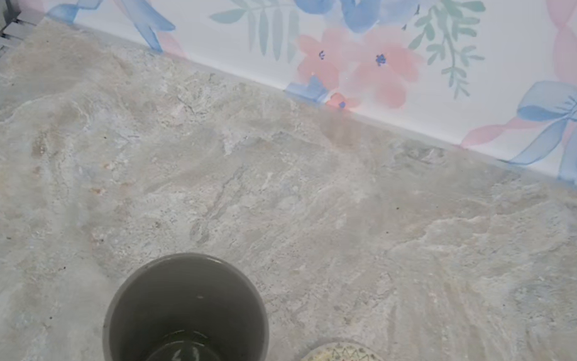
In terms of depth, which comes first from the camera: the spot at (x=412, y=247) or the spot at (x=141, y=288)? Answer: The spot at (x=141, y=288)
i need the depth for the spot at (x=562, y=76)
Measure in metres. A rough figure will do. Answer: 0.49 m
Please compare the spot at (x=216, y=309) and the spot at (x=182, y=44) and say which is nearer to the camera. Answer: The spot at (x=216, y=309)
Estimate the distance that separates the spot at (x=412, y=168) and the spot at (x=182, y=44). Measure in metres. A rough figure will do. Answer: 0.31 m
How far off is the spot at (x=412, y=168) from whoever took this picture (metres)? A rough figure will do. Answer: 0.49 m
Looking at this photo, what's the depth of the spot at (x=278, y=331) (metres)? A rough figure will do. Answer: 0.34 m
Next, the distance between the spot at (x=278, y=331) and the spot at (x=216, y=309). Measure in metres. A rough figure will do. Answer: 0.10 m
